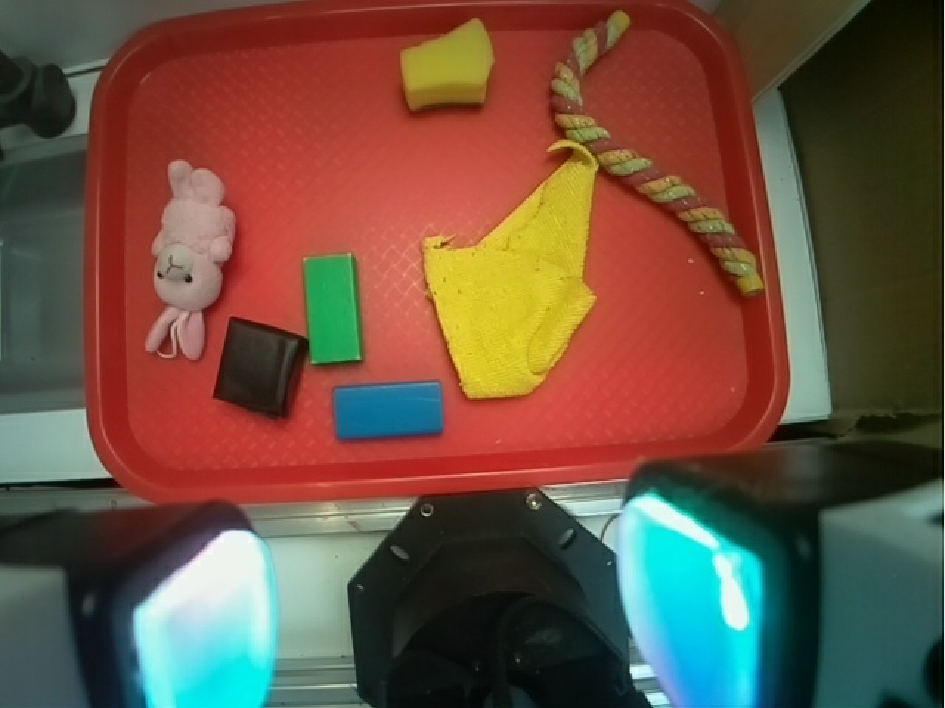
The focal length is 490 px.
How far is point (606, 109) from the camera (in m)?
0.312
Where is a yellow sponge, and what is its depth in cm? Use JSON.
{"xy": [446, 71], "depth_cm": 29.1}
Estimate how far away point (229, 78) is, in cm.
30.9
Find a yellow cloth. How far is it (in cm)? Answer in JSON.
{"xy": [516, 289], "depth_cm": 29.5}
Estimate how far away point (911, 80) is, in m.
0.219
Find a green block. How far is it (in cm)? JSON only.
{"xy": [332, 307], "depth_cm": 29.0}
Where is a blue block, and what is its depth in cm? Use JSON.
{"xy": [387, 409], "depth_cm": 28.8}
